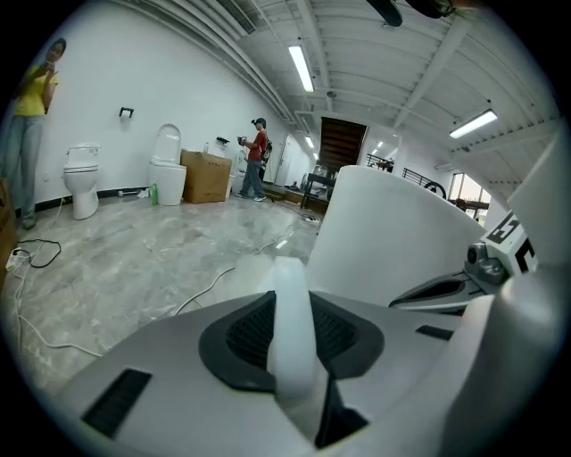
### How far apart, point to point, are the spot at x=226, y=147 and the cardboard box @ x=206, y=176? Give it in metres. Not visible? Then just say "absent".
1.38 meters.

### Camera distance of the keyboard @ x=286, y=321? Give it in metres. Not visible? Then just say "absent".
absent

